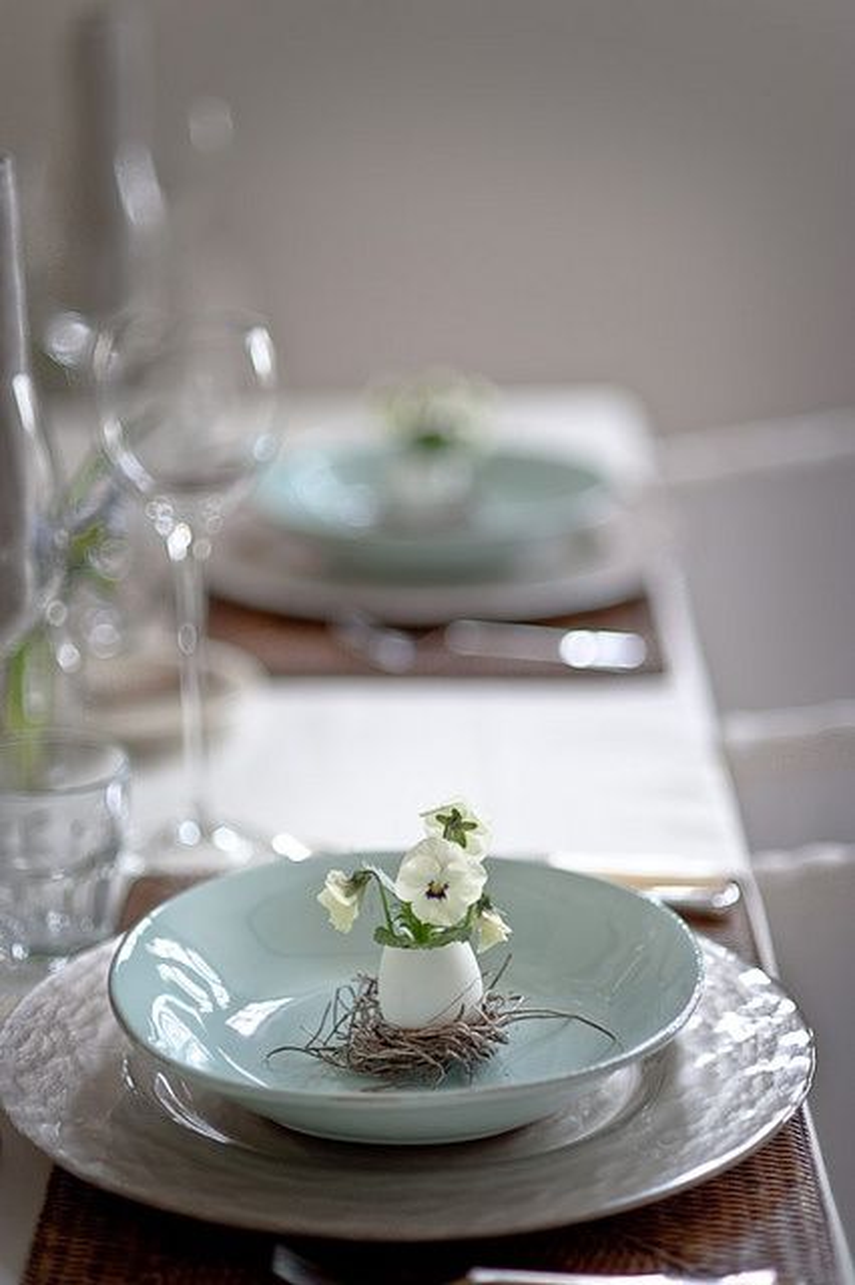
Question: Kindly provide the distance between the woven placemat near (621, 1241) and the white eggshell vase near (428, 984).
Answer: 0.5 feet

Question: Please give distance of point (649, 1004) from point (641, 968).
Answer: 0.1 feet

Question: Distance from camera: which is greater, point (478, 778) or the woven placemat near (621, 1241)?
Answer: point (478, 778)

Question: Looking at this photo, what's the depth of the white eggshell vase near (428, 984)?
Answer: 4.1 feet

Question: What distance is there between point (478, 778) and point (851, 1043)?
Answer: 1.1 feet

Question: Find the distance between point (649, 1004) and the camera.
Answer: 4.2 feet

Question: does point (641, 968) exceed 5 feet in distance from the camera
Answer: no

